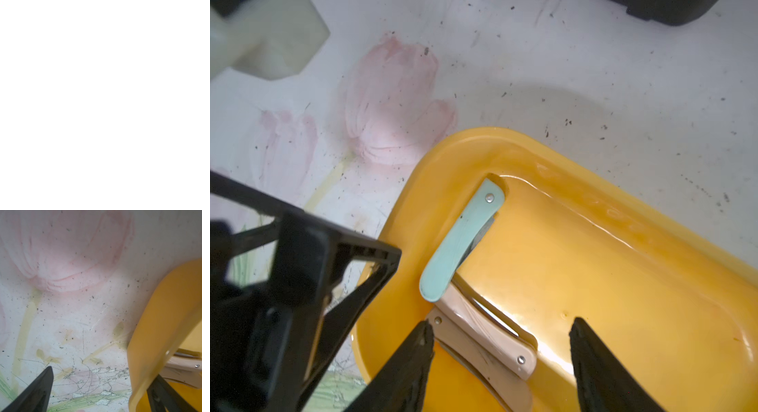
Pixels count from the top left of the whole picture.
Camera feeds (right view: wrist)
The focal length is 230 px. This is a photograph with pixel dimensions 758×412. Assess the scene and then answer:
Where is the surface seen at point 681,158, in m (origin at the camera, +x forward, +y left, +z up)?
(0.147, -0.133, 0.030)

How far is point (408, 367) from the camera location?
0.072 metres

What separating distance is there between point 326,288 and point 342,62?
0.222 m

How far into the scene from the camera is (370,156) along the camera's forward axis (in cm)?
21.6

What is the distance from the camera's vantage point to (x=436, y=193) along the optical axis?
153 mm

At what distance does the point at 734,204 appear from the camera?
0.456 feet

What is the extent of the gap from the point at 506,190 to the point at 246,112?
0.956 feet

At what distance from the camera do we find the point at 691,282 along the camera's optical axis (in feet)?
0.480

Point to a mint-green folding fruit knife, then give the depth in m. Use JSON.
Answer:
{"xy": [457, 241], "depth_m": 0.178}

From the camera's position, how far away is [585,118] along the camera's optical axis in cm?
16.3

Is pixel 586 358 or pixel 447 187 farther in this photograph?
pixel 447 187

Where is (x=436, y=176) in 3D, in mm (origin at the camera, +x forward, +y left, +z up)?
(140, 28, 17)

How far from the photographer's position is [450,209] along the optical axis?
0.176 metres

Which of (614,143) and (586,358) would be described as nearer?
(586,358)

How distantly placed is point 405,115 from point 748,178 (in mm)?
254

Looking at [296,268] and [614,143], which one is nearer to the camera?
[296,268]

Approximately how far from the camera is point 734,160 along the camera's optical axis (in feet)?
0.454
